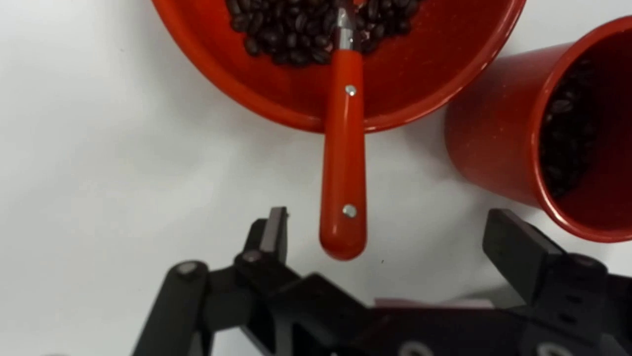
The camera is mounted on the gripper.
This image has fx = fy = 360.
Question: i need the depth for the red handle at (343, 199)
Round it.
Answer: Its depth is about 0.12m.

